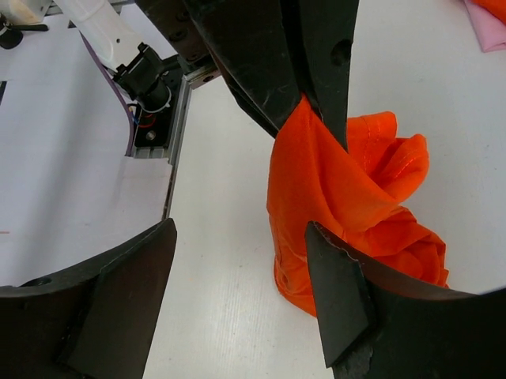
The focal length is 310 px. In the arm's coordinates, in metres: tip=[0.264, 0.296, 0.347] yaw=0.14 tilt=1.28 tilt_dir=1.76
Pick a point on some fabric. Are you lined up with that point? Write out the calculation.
Fabric: at (352, 193)
Where the gripper would land if lowered vertically: (290, 290)
Gap right in the image: about 0.054 m
Gap up in the image: about 0.017 m
Image right, in the arm's axes = (cos(yaw), sin(yaw)) = (cos(0.14), sin(0.14)) = (0.990, 0.140)
Image up, in the arm's axes = (-sin(yaw), cos(yaw)) = (-0.140, 0.990)
Move = gap right * image right + gap up * image up = 0.054 * (0.990, 0.140) + 0.017 * (-0.140, 0.990) = (0.051, 0.024) m
New position = tip + move = (0.264, 0.296) + (0.051, 0.024) = (0.315, 0.320) m
Distance to move = sqrt(0.051^2 + 0.024^2) = 0.056 m
Lined up (within 0.02 m)? 0.056 >= 0.02, so no
